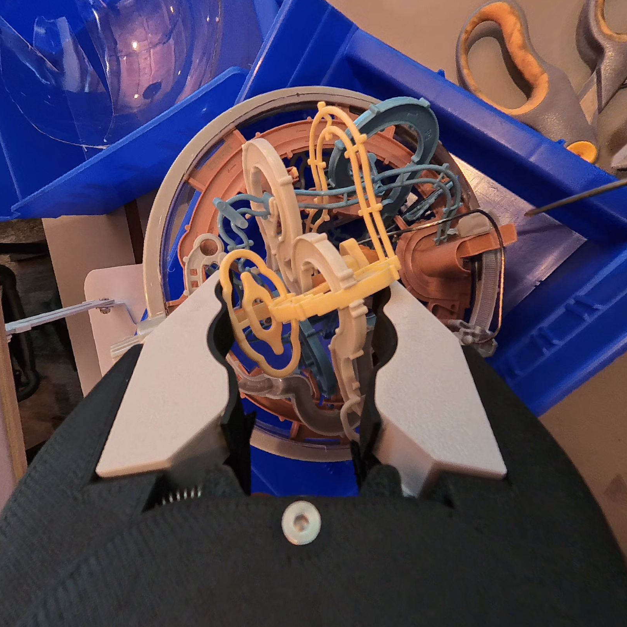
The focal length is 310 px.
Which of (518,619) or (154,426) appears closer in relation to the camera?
(518,619)

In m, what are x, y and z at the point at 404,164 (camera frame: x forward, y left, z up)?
(0.190, -0.054, 0.091)

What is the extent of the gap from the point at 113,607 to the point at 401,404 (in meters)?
0.06

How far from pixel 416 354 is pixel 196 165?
0.14 m

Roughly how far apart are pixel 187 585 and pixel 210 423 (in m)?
0.03

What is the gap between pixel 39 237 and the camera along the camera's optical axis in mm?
1608

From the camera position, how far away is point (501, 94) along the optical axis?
0.682ft

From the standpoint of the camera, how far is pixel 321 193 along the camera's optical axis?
0.14 m

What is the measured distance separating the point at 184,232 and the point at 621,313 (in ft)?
0.67

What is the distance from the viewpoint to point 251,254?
0.394 feet

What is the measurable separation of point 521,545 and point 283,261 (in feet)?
0.35

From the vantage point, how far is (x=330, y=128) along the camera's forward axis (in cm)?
12.4

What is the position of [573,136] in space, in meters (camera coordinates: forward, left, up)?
(0.195, -0.158, 0.108)

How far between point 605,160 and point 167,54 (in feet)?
1.07

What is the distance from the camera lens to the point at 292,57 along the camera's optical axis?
172mm

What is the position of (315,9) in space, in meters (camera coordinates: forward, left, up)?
(0.161, 0.000, 0.160)

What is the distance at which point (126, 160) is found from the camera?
9.01 inches

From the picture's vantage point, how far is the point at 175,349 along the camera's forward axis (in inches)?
3.45

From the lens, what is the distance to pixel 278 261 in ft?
0.44
